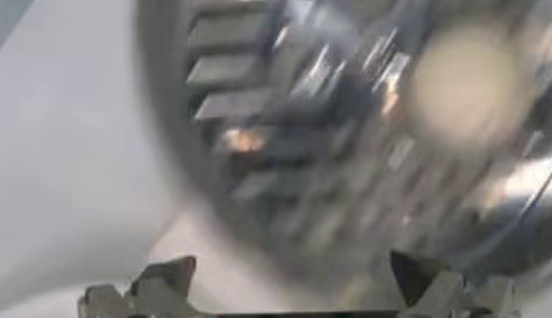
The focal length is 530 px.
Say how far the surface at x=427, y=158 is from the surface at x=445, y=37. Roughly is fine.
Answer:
Straight-line distance, the surface at x=427, y=158 to the surface at x=445, y=37: 7 cm.
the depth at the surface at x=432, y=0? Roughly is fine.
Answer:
Seen from the camera, the surface at x=432, y=0 lies at a depth of 33 cm.
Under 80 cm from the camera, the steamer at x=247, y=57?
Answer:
yes
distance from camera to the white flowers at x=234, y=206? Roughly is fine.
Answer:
I can't see the white flowers here.
